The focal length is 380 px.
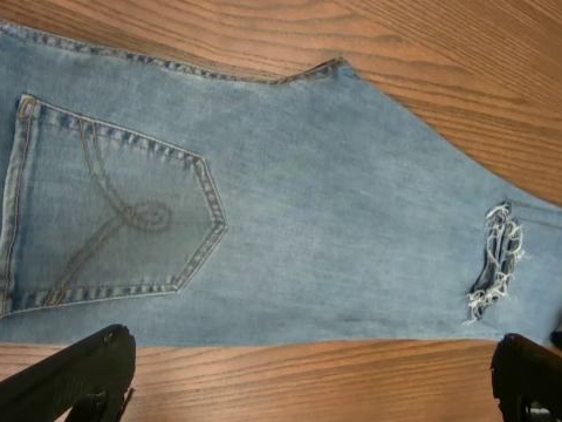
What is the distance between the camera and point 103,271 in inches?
11.13

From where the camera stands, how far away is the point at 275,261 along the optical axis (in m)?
0.336

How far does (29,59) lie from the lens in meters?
0.233

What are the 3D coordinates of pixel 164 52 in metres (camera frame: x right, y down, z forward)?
(-0.086, -0.118, 0.290)

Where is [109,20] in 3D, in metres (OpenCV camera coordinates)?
(-0.119, -0.132, 0.275)

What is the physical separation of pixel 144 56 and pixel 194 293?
0.181 m

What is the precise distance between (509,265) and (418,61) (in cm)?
27.4

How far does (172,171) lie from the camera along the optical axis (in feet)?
0.980

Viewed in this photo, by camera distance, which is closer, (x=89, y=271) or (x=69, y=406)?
(x=69, y=406)

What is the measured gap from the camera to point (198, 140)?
0.988ft

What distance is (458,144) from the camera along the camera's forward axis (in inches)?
15.26

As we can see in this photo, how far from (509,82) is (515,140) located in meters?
0.065

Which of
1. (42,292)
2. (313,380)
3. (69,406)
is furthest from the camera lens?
(313,380)

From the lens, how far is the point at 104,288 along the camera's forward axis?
285 mm

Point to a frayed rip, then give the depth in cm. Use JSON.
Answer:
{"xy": [497, 264], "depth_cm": 43.5}

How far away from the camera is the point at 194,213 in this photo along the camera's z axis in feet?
1.022

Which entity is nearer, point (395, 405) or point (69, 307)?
point (69, 307)

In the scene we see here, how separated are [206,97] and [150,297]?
0.518 ft

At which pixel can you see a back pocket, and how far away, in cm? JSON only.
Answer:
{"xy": [105, 211], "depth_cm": 28.0}
